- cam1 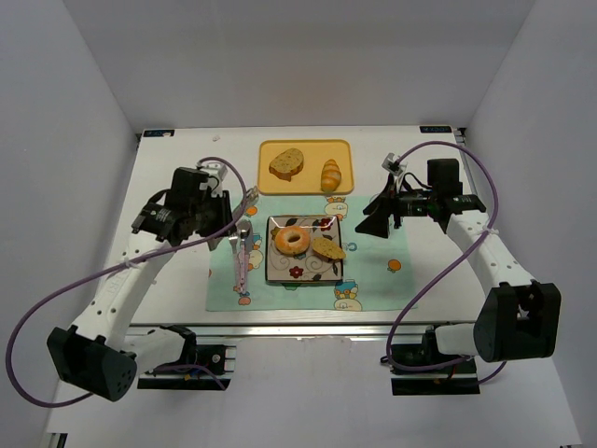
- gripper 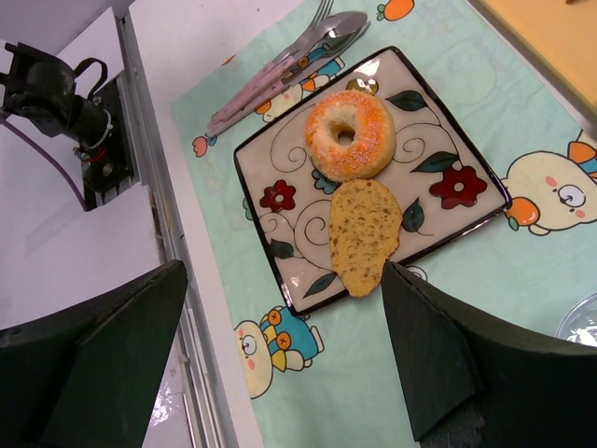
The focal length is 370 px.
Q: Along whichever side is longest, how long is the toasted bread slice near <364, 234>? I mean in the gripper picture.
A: roughly 4.0 inches
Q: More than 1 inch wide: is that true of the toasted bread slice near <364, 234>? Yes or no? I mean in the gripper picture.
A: yes
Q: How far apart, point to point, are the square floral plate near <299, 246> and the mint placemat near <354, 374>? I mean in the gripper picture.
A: roughly 5.0 inches
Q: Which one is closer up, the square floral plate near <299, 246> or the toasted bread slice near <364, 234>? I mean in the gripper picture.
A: the toasted bread slice
